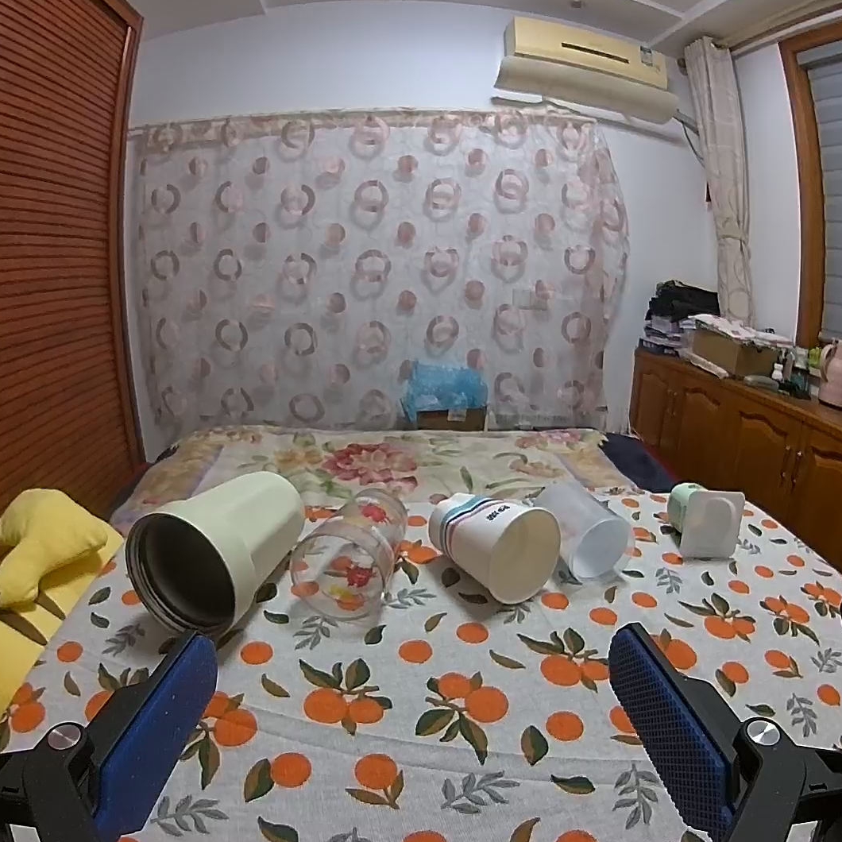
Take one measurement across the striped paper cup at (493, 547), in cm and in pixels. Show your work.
Real size ~ 10.0 cm
Edges: (429, 530), (555, 565)
Size in pixels = sqrt((555 - 429)**2 + (565 - 530)**2) = 131 px
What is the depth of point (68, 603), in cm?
48.3
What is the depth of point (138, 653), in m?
0.28
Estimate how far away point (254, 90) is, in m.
1.60
